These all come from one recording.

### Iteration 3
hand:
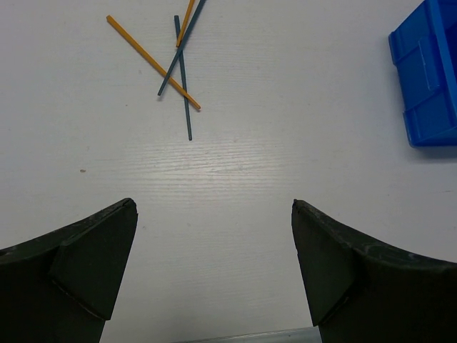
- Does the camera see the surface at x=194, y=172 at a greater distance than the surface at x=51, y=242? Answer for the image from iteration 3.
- Yes

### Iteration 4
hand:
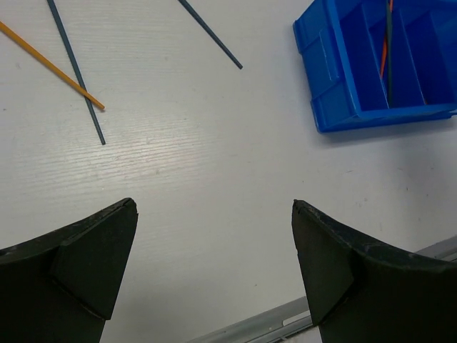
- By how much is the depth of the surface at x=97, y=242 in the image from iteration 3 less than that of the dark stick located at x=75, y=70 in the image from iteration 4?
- 21.9cm

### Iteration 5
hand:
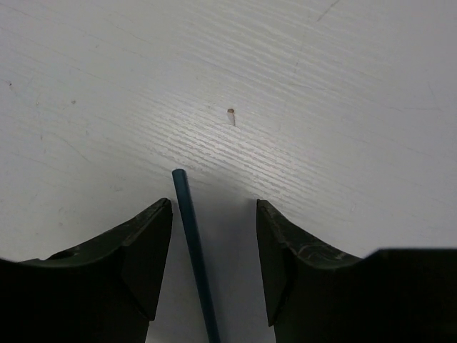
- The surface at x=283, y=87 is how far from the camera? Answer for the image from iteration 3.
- 40.2cm
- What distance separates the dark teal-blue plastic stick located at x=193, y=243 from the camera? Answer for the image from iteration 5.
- 15.4cm

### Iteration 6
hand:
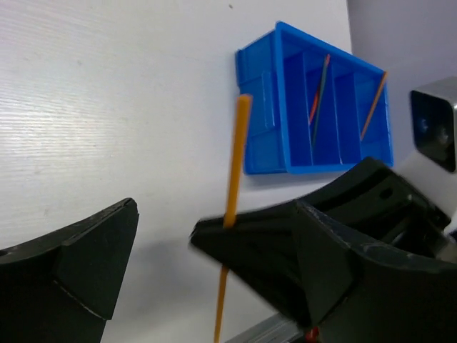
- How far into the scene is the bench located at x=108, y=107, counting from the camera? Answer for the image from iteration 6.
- 29.8cm
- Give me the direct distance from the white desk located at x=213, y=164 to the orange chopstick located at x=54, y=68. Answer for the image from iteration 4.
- 21.5cm
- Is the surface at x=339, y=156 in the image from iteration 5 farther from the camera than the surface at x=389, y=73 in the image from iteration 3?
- No
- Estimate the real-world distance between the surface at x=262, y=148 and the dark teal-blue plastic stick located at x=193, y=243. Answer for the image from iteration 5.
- 6.5cm
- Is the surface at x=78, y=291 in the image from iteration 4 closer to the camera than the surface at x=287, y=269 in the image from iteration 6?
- Yes
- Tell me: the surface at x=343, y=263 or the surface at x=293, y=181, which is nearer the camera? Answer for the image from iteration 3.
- The surface at x=343, y=263
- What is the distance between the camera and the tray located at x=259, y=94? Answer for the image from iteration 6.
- 38.6cm
